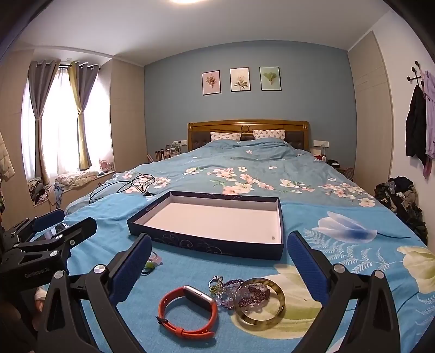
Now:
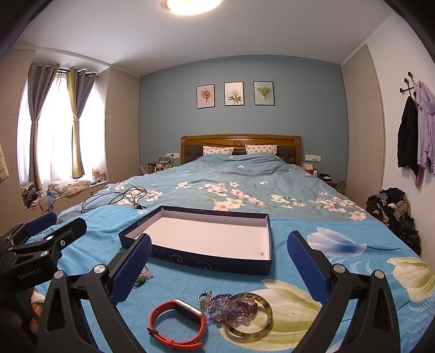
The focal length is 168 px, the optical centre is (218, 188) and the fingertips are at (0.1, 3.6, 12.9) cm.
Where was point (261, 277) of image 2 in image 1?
[273, 261]
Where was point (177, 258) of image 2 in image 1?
[187, 243]
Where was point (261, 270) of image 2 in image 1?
[273, 255]
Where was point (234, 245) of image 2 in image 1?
[244, 229]
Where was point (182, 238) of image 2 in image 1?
[191, 223]
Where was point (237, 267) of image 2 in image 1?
[248, 252]
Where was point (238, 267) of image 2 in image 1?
[249, 251]
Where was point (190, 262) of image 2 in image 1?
[200, 247]
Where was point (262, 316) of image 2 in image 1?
[274, 302]
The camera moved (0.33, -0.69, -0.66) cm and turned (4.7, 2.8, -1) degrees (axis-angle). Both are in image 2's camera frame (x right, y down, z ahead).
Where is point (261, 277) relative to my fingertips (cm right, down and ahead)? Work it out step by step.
Match in image 1: (273, 261)
Lens distortion: too large to triangulate
Depth by eye ≈ 23.1 cm
Right of the camera ≈ 6.8 cm
Down from the camera ≈ 14.1 cm
Offset = (right, down, depth) − fingertips = (6.8, 14.1, 23.1) − (0.1, 3.6, 12.9) = (6.7, 10.5, 10.2) cm
Is that point where the fingertips would close? no
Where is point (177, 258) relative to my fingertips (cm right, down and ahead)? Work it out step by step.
Match in image 1: (187, 243)
Lens distortion: small
Corrected for the turn = (187, 243) rotated by (-4.7, -2.8, 1) degrees = (176, 259)
Parallax in x = 176 − 177 = -1 px, too small to triangulate
Depth by eye ≈ 26.4 cm
Right of the camera ≈ -7.0 cm
Down from the camera ≈ 12.1 cm
Offset = (right, down, depth) − fingertips = (-7.0, 12.1, 26.4) − (0.1, 3.6, 12.9) = (-7.1, 8.5, 13.5) cm
Is that point where the fingertips would close? no
